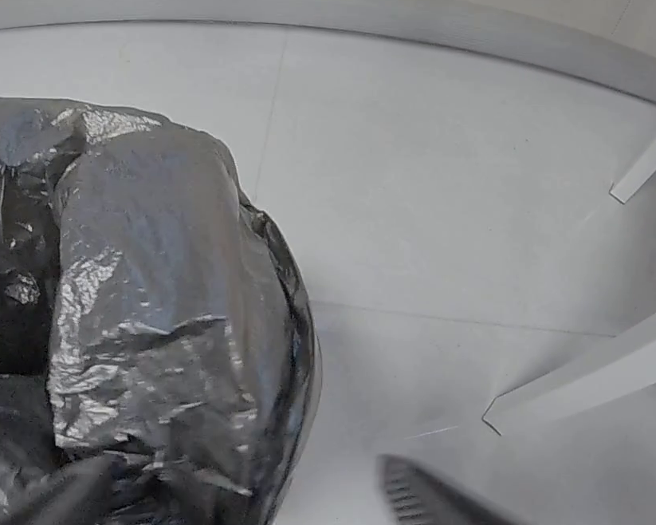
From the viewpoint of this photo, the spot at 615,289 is 44.3 centimeters away.
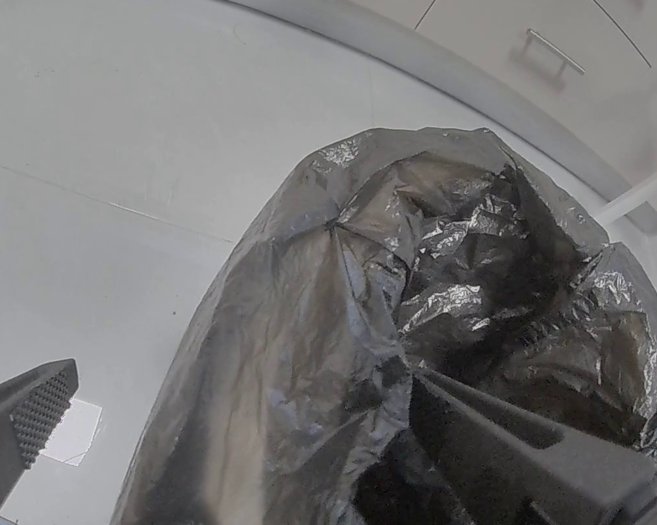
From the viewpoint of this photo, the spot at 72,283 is 24.6 centimeters away.
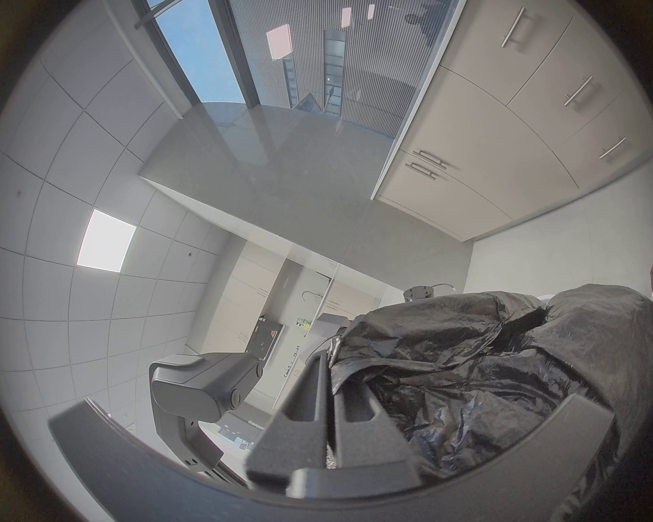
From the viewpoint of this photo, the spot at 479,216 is 70.7 centimeters away.
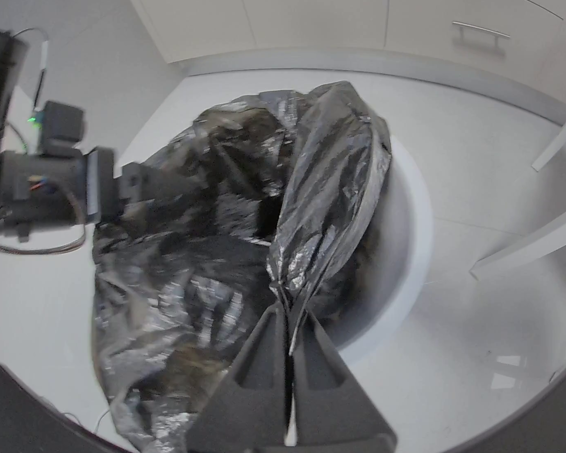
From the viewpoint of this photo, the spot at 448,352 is 25.7 centimeters away.
